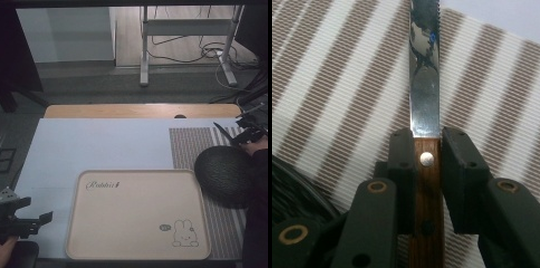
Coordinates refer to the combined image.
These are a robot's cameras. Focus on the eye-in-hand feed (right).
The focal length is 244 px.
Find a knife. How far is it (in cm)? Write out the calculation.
Position in the image: (425, 84)
Edges: (411, 134), (440, 134)
Span in pixels = 440 − 411 = 29 px
Physical span ≈ 1.1 cm
Distance = focal length × physical span / span in pixels = 244 × 1.1 / 29 = 9.3 cm
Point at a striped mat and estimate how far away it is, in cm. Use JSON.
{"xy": [307, 84], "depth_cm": 12.4}
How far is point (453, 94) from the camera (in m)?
0.122
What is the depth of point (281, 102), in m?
0.122
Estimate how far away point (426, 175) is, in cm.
9.1
